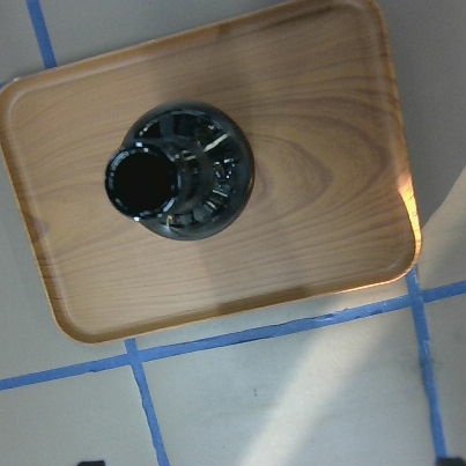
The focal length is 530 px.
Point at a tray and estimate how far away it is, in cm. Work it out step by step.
Pixel: (300, 72)
Opposite edges: (21, 209), (402, 128)
Apparent size = √((402 − 21)² + (209 − 128)²) = 390 px
Physical size ≈ 31.0 cm
Depth = focal length × physical size / apparent size = 530 × 31.0 / 390 = 42.1 cm
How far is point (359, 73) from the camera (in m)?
0.402
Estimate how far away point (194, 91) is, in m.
0.414
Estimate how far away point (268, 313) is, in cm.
44.9
